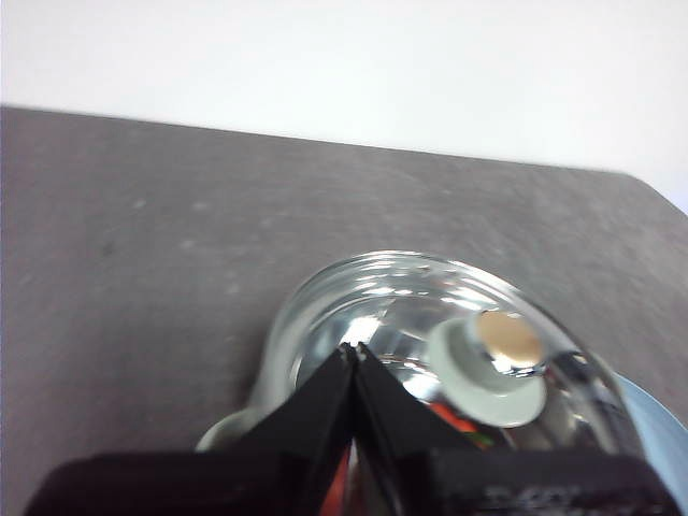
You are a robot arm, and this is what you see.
the lid at (407, 323) lateral side - Right.
TCP to the lid at (407, 323) along tool axis - 227 millimetres.
